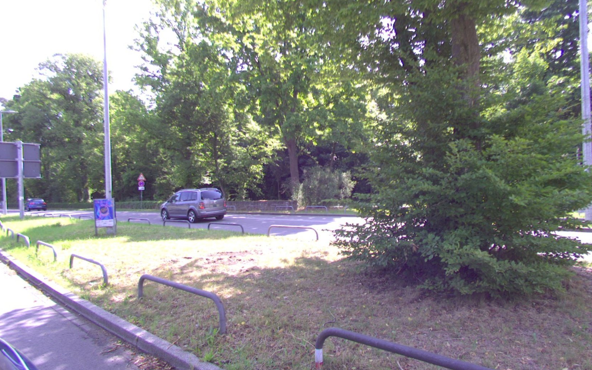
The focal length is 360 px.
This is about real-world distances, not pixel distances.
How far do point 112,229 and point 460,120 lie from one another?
39.7 ft

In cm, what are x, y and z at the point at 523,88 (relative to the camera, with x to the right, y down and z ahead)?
(263, -108, 405)

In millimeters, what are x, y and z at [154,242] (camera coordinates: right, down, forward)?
(-3842, 1535, 9897)

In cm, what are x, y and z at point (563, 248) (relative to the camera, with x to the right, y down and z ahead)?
(273, 63, 354)

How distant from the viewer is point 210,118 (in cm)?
2905

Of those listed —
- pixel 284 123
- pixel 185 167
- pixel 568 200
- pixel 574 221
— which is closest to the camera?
pixel 568 200

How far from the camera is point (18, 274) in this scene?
7.43 meters

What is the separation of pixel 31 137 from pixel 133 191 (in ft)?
69.0

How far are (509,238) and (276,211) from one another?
73.5ft

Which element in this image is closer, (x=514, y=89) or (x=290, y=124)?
(x=514, y=89)

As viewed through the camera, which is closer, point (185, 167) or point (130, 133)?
point (185, 167)

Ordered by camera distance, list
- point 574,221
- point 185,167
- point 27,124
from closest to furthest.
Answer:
point 574,221 → point 185,167 → point 27,124

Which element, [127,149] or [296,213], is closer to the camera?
[296,213]

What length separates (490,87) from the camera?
405 centimetres

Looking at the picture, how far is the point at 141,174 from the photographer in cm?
3969

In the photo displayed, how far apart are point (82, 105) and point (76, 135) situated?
13.2 feet

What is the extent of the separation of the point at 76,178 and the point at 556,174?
201 ft

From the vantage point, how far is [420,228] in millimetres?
4557

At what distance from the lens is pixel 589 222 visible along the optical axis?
376 centimetres

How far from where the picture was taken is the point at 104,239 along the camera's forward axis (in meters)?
11.0

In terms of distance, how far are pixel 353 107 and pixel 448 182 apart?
1.72 m

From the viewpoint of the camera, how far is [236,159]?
102 ft

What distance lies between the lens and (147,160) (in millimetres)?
43416
